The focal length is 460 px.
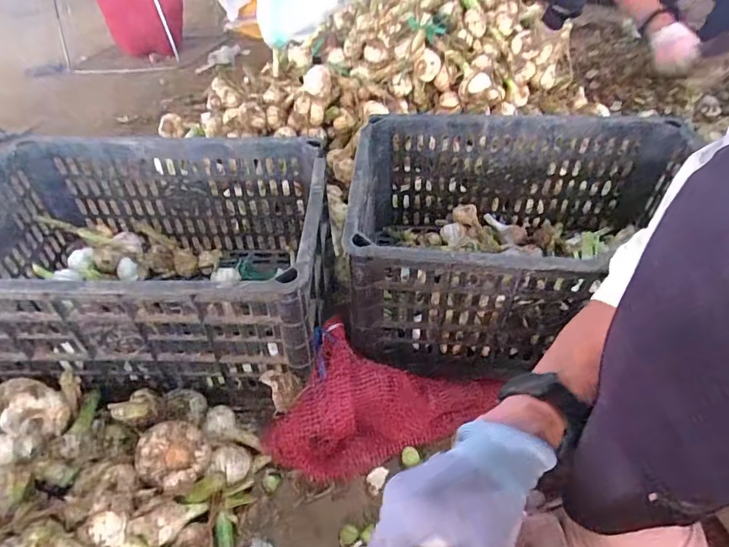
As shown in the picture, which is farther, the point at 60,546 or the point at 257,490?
the point at 257,490

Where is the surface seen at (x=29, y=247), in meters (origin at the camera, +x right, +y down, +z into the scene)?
(-0.469, -0.036, 0.639)

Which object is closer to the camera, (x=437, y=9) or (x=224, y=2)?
(x=437, y=9)

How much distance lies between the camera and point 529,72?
91.1 cm

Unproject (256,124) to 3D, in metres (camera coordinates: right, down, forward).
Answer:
(-0.218, -0.301, 0.920)

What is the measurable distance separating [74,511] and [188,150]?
44.7 centimetres

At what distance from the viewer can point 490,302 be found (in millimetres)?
514

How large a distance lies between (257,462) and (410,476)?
29.5 cm

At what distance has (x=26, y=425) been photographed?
437 mm

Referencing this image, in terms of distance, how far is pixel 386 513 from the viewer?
10.89 inches

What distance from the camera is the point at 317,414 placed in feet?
1.591

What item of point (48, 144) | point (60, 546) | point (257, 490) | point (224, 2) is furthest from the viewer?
point (224, 2)

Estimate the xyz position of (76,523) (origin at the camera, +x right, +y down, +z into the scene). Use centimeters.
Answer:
(-23.1, 20.0, 36.4)

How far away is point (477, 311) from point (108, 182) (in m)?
0.559

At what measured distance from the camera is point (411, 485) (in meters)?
0.274

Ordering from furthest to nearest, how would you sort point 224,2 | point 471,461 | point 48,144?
point 224,2, point 48,144, point 471,461

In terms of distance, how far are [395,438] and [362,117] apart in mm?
611

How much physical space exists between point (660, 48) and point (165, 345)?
1337mm

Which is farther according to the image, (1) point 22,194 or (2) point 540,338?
(1) point 22,194

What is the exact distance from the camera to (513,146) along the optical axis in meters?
0.665

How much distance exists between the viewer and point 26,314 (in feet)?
1.542

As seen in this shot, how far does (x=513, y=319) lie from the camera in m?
0.530

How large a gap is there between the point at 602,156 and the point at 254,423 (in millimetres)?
609
